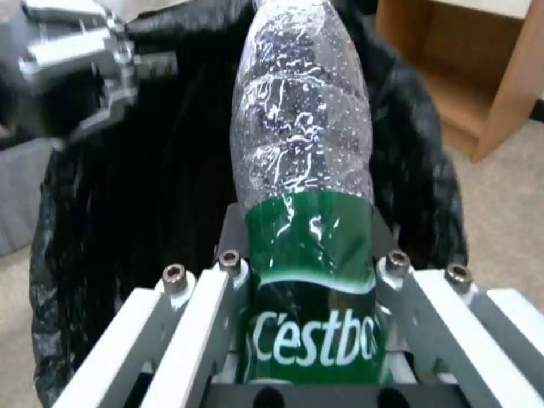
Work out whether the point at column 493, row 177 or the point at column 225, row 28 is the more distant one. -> It's the point at column 493, row 177.
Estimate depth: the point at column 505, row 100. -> 684mm, roughly.
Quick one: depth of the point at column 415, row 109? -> The depth is 160mm.
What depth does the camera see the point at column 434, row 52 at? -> The depth is 1037mm.
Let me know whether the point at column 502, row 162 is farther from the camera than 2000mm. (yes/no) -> no
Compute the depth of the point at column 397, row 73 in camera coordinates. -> The camera is 161mm from the point at column 397, row 73.
